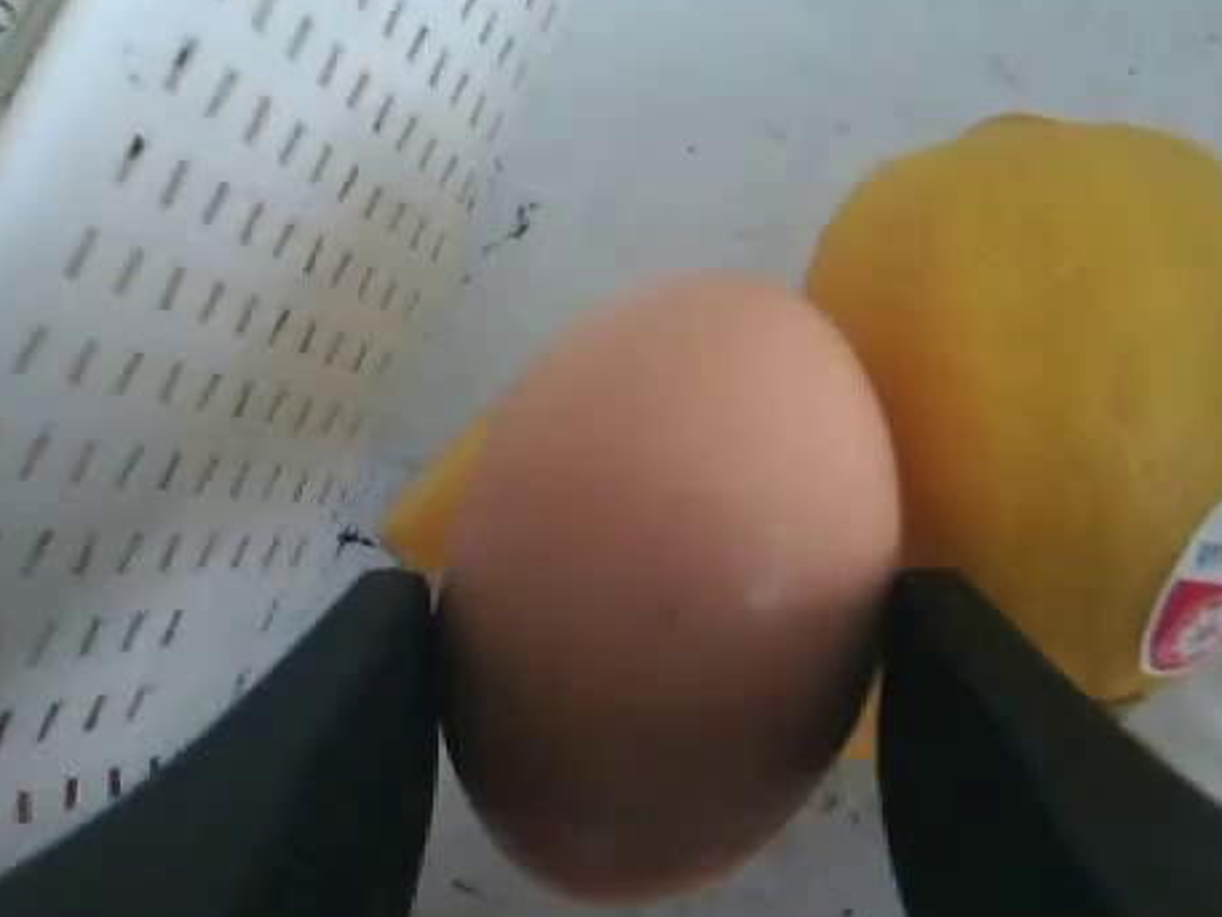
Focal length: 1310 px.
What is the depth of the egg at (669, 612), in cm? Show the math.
Physical span ≈ 5.1 cm
Endpoints: (669, 290), (669, 891)
Span in pixels = 891 - 290 = 601 px
Depth = focal length · physical span / span in pixels = 1310 · 5.1 / 601 = 11.1 cm
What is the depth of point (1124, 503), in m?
0.124
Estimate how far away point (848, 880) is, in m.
0.170
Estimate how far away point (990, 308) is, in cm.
13.2
